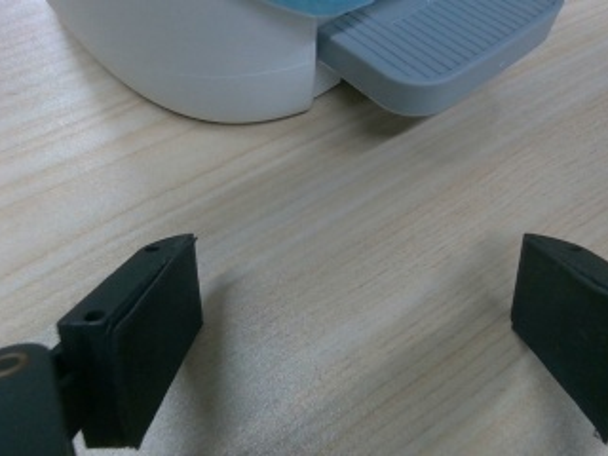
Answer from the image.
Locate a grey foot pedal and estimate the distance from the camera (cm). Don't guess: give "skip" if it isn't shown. (439, 48), 11.4 cm
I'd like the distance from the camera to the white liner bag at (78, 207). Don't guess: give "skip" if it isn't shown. skip
